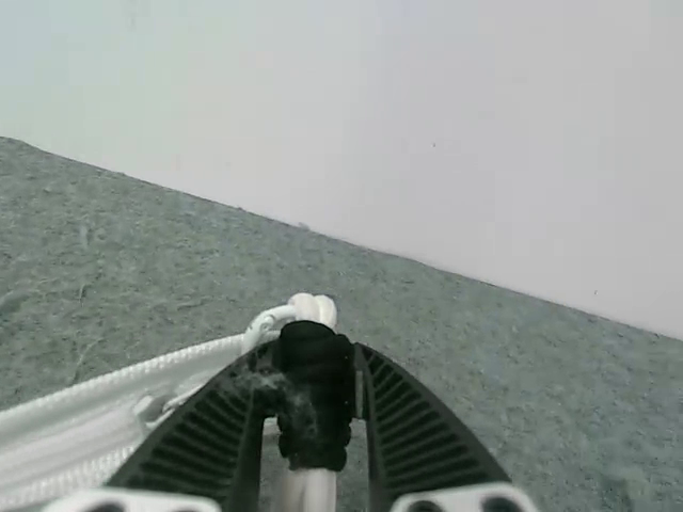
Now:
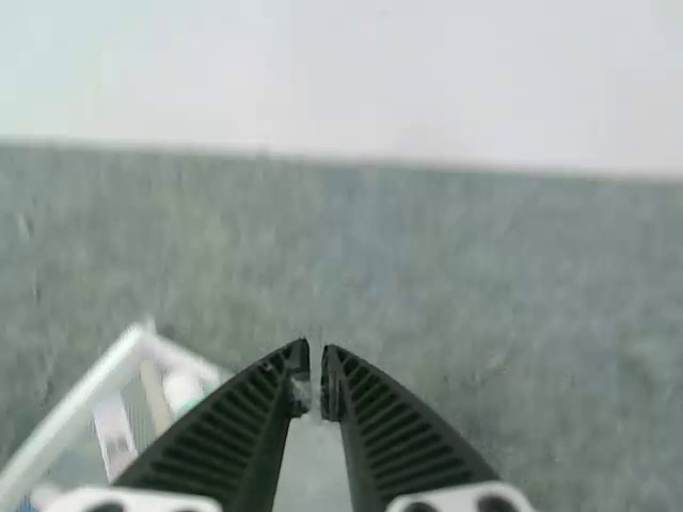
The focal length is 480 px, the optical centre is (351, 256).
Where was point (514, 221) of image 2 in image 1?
[518, 334]
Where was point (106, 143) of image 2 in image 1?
[169, 185]
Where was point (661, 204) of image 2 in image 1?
[650, 351]
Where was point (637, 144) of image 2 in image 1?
[634, 293]
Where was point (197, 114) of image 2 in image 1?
[258, 179]
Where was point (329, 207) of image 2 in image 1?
[355, 283]
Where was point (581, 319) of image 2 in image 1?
[569, 435]
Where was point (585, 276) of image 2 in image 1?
[576, 398]
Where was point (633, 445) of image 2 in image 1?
out of view
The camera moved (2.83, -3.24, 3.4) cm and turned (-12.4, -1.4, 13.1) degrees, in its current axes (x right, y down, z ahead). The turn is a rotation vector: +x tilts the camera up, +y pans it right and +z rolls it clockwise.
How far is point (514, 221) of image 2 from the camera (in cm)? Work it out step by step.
Match in image 1: (518, 334)
Lens distortion: small
Without the rotation = (518, 334) rotated by (12.4, 1.4, -13.1) degrees = (532, 189)
Shift in y = 189 - 221 = -32 px
Pixels from centre = 189 - 256 = -67 px
Depth = (focal length * move down - pixels from centre * move ahead) / shift = (480 * (-3.24) - (-67) * 3.4) / (-32) = (-1555.2 - (-227.8)) / (-32) = -1327.4 / (-32) = 41.5 cm
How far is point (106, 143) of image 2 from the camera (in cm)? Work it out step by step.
Match in image 1: (169, 185)
Lens distortion: small
Without the rotation = (169, 185) rotated by (12.4, 1.4, -13.1) degrees = (150, 121)
Shift in x = 150 - 106 = 44 px
Pixels from centre = 150 - 351 = -201 px
Depth = (focal length * move right - pixels from centre * move ahead) / shift = (480 * 2.83 - (-201) * 3.4) / 44 = (1358.4 - (-683.4)) / 44 = 2041.8 / 44 = 46.4 cm
